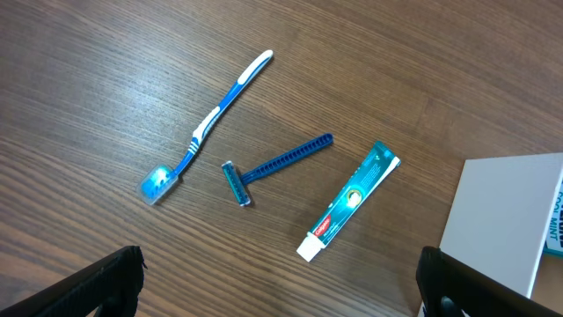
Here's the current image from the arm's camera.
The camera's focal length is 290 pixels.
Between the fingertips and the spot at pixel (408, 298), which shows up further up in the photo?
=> the fingertips
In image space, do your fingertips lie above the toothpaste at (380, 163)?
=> no
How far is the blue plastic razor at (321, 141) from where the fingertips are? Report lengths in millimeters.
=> 204 mm
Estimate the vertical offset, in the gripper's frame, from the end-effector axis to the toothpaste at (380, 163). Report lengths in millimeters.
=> down by 62 mm
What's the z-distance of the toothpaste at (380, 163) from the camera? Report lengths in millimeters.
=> 296 mm
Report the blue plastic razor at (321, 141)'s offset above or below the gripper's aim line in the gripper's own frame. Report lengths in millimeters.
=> down by 38 mm
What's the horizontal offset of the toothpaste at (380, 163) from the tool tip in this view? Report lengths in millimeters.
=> right by 103 mm
